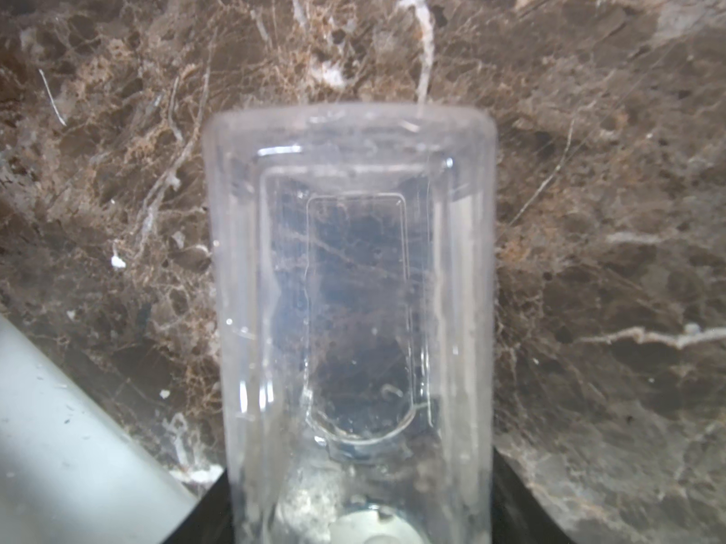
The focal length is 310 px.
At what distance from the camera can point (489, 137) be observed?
0.113 metres

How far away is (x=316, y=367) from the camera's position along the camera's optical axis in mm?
120

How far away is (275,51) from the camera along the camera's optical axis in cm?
12.5

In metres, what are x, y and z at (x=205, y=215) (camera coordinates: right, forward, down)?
(-0.066, 0.128, -0.022)

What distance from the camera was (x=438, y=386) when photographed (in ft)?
0.379

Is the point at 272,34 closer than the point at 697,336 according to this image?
No

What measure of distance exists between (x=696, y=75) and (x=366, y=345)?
5.84 inches

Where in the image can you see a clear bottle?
[357,282]

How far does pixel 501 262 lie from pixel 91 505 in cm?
19.5

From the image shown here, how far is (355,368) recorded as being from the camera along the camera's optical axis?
0.389ft

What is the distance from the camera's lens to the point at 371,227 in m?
0.118

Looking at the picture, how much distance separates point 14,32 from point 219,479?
8.11 inches

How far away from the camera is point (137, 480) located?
0.131 meters

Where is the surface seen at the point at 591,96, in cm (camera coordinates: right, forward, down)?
(8.3, 10.9, -6.0)

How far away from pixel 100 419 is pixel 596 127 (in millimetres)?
227

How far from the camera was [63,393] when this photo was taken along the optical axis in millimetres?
136

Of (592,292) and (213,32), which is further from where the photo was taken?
(213,32)
